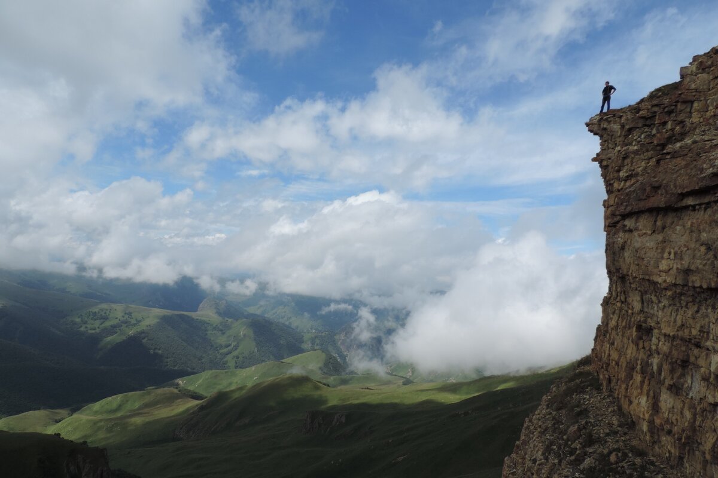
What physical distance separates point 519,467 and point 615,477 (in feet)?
39.1

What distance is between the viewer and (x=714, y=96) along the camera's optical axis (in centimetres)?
2333

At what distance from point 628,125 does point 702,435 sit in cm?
1972

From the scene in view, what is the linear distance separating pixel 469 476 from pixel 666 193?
60.5 metres

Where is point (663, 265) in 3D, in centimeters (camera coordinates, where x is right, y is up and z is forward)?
(1729, -151, 2319)

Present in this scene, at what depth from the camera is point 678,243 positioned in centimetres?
2223

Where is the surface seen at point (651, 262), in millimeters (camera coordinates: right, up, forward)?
(17615, -1421, 24547)

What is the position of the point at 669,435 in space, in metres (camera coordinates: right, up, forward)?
(16.50, -10.48, 21.70)

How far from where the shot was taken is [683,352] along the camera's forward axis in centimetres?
2133

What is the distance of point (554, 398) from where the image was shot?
3469 centimetres

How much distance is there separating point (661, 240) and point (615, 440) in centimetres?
1264

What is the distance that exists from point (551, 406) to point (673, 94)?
81.3ft

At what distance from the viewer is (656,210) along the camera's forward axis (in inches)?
974

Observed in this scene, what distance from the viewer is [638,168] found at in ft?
90.3

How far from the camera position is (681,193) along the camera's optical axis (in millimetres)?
22125

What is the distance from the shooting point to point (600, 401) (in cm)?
3017

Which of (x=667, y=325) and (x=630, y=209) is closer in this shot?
(x=667, y=325)

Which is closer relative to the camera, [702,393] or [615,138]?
[702,393]

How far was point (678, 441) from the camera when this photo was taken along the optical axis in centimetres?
2080

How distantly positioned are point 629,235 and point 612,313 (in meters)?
7.41

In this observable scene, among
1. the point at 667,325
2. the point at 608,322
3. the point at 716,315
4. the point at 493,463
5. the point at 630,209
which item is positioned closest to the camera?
the point at 716,315

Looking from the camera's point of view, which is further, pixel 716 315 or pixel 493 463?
pixel 493 463

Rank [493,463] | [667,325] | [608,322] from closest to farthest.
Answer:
[667,325], [608,322], [493,463]
